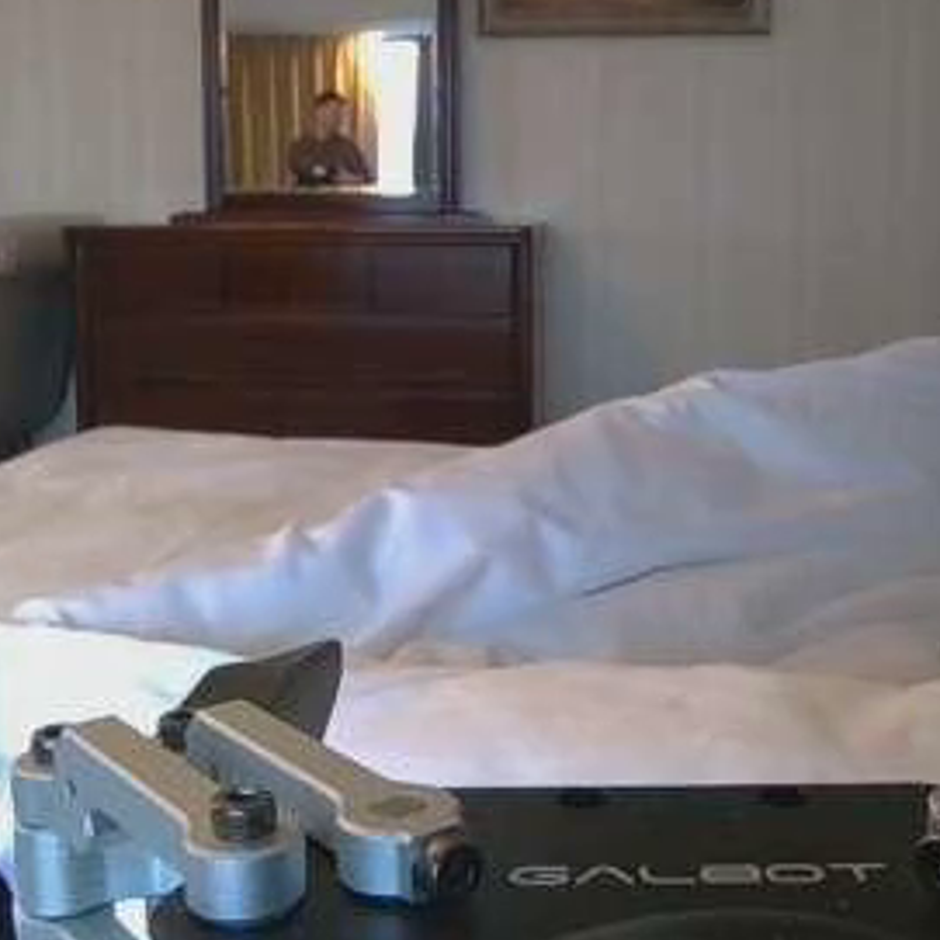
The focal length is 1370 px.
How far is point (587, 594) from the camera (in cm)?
73.8
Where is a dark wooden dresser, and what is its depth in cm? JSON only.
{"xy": [372, 327], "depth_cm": 321.4}
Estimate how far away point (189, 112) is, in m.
3.582
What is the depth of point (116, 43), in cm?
356.5
